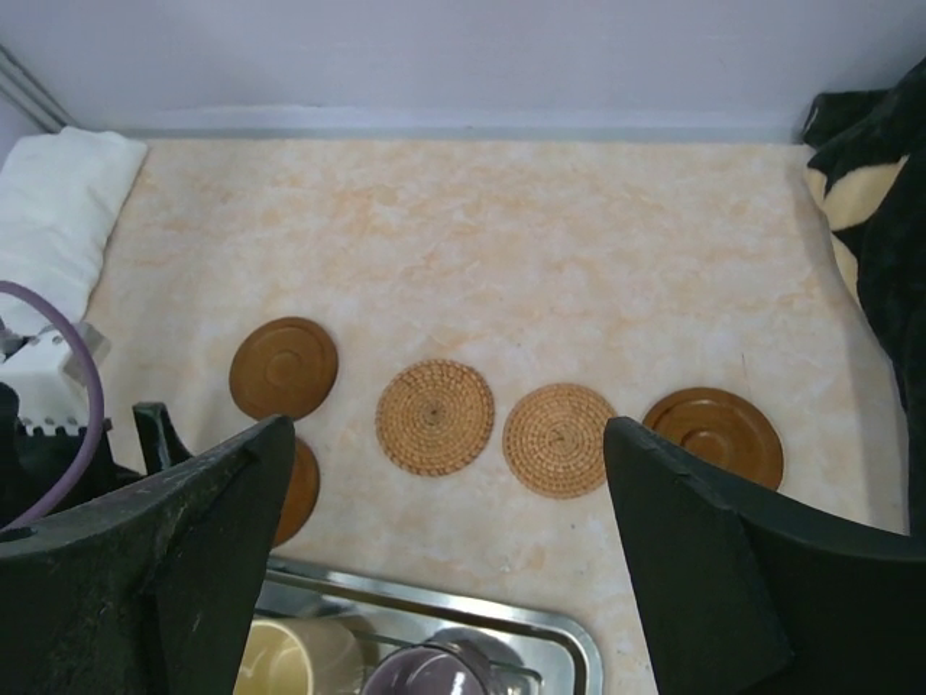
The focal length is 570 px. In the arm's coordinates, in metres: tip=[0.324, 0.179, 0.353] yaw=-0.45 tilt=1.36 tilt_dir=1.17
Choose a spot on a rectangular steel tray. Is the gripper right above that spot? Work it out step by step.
Rectangular steel tray: at (541, 652)
Spot straight below the gripper: (536, 575)
Error right in the picture ~ 0.002 m
Error up in the picture ~ -0.054 m
Picture right, in the arm's axes = (cos(yaw), sin(yaw)) = (cos(-0.45), sin(-0.45)) = (0.900, -0.435)
Picture up, in the arm's axes = (-sin(yaw), cos(yaw)) = (0.435, 0.900)
Move = error right * picture right + error up * picture up = 0.002 * (0.900, -0.435) + (-0.054) * (0.435, 0.900) = (-0.022, -0.049) m
Target = tip + move = (0.324, 0.179) + (-0.022, -0.049) = (0.302, 0.130) m
Distance to move = sqrt((-0.022)**2 + (-0.049)**2) = 0.054 m
Lined up (within 0.02 m)? 0.054 >= 0.02, so no
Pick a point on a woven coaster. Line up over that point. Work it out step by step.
Woven coaster: at (436, 411)
Spot straight below the gripper: (536, 575)
Error right in the picture ~ -0.080 m
Error up in the picture ~ 0.137 m
Picture right, in the arm's axes = (cos(yaw), sin(yaw)) = (cos(-0.45), sin(-0.45)) = (0.900, -0.435)
Picture up, in the arm's axes = (-sin(yaw), cos(yaw)) = (0.435, 0.900)
Move = error right * picture right + error up * picture up = -0.080 * (0.900, -0.435) + 0.137 * (0.435, 0.900) = (-0.012, 0.158) m
Target = tip + move = (0.324, 0.179) + (-0.012, 0.158) = (0.312, 0.337) m
Distance to move = sqrt((-0.012)**2 + 0.158**2) = 0.158 m
Lined up already (within 0.02 m)? 0.158 >= 0.02, so no
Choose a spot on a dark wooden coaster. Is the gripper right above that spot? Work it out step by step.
Dark wooden coaster: at (715, 423)
Spot straight below the gripper: (536, 575)
Error right in the picture ~ 0.150 m
Error up in the picture ~ 0.109 m
Picture right, in the arm's axes = (cos(yaw), sin(yaw)) = (cos(-0.45), sin(-0.45)) = (0.900, -0.435)
Picture up, in the arm's axes = (-sin(yaw), cos(yaw)) = (0.435, 0.900)
Move = error right * picture right + error up * picture up = 0.150 * (0.900, -0.435) + 0.109 * (0.435, 0.900) = (0.182, 0.033) m
Target = tip + move = (0.324, 0.179) + (0.182, 0.033) = (0.506, 0.212) m
Distance to move = sqrt(0.182**2 + 0.033**2) = 0.185 m
Lined up (within 0.02 m)? 0.185 >= 0.02, so no
